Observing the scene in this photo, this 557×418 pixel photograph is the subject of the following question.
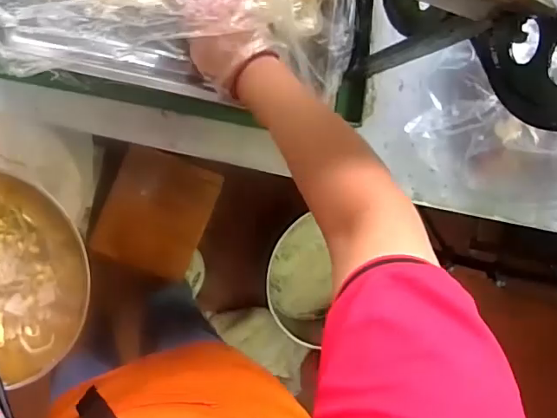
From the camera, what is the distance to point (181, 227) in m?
1.167

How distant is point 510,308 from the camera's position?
1.542 meters

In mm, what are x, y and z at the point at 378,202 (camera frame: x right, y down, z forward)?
(81, -4, 425)

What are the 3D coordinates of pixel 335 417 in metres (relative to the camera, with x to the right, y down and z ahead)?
(0.035, 0.109, 0.266)

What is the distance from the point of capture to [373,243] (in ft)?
1.352

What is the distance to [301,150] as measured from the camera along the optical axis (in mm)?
484

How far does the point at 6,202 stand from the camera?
47.9 centimetres

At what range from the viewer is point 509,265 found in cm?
138.5

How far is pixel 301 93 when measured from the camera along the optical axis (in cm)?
52.7

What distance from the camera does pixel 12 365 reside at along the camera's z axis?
0.489 metres

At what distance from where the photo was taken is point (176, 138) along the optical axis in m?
0.648
